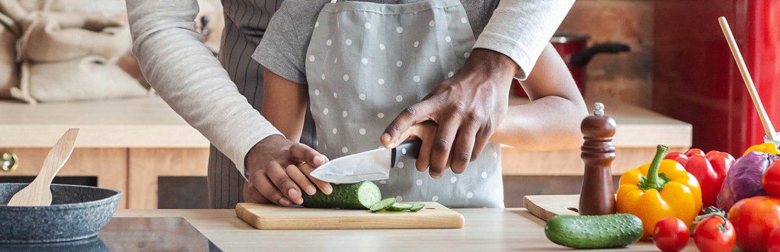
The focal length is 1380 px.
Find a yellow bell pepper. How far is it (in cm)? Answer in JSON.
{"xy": [659, 192], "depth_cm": 239.1}
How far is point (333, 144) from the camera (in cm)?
274.2
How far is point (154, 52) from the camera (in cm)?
276.0
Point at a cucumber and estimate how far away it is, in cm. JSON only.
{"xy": [345, 196], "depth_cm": 249.8}
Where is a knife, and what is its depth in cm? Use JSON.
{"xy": [365, 164], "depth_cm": 250.7}
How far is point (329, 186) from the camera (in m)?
2.493
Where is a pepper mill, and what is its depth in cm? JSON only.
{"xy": [598, 164], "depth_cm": 240.8}
